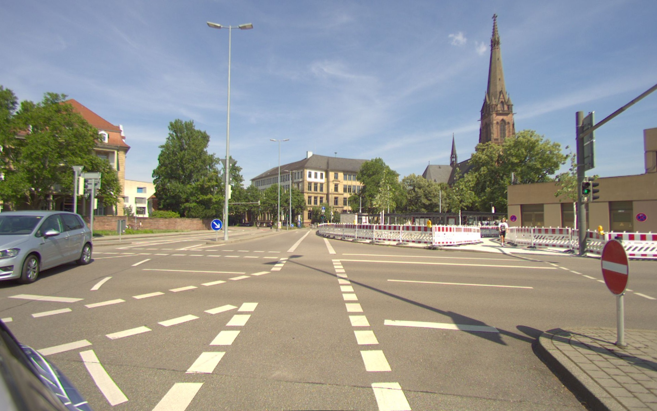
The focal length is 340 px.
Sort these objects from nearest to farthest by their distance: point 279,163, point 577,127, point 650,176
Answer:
point 577,127 → point 650,176 → point 279,163

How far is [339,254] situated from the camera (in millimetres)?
13381

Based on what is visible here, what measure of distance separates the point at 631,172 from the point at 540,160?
48.5 meters

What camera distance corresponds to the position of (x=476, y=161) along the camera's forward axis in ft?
262

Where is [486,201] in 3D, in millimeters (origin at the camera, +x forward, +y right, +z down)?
(74119, 35425, -634)

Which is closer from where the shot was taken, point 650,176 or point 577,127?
point 577,127

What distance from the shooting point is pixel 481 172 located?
7799 centimetres

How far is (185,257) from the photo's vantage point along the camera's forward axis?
1199 centimetres

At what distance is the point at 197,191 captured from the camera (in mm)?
67668

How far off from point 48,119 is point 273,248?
47952 mm

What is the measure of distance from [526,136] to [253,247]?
71.5m

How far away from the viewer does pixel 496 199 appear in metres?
72.3

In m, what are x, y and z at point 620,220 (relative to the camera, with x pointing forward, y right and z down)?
(24.02, 20.93, 1.11)

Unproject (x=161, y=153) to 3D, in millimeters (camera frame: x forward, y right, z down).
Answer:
(72753, -34501, -10569)

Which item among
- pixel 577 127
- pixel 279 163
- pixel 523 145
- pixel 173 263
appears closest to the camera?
pixel 173 263

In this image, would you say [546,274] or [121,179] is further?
[121,179]

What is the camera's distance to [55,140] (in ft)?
149

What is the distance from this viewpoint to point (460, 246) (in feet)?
61.4

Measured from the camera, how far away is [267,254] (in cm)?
1283

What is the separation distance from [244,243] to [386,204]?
14.4 metres

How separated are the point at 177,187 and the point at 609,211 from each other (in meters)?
68.4

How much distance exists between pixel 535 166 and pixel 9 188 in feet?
280

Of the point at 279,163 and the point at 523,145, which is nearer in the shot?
the point at 279,163
